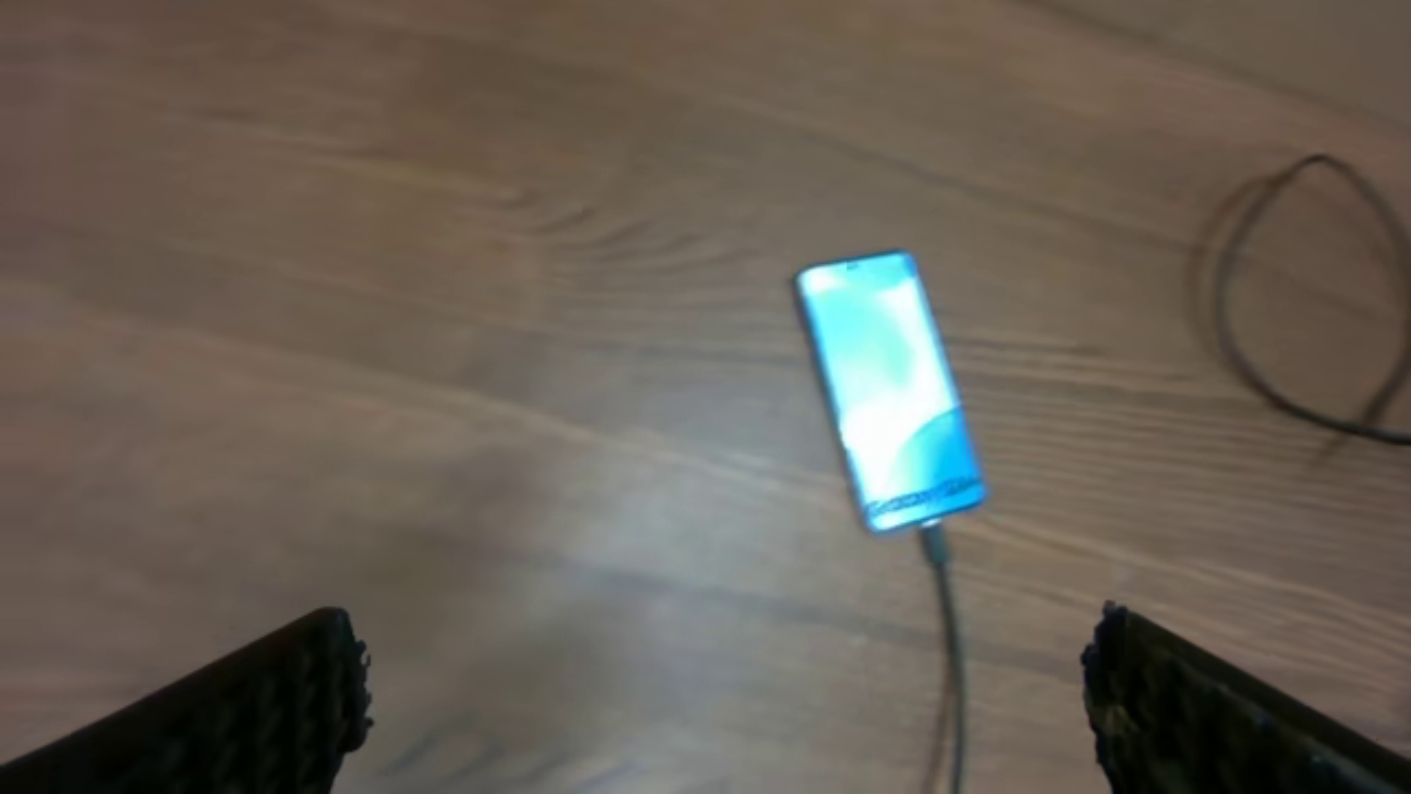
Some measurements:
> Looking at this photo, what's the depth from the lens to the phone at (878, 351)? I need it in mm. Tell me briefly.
It's about 416 mm away.
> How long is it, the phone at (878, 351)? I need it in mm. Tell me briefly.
Estimated 159 mm.
